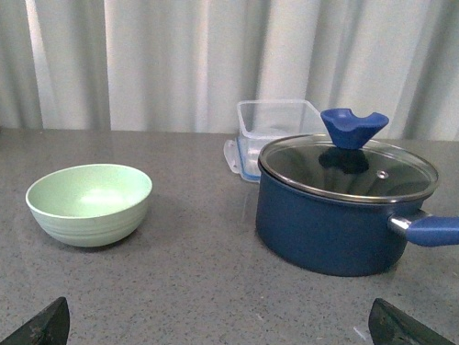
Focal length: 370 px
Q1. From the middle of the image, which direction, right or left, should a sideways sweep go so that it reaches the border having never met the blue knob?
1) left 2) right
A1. 1) left

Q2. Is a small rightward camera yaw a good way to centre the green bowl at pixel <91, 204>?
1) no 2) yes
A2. 1) no

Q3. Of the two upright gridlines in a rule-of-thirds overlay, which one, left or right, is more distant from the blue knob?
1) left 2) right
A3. 1) left

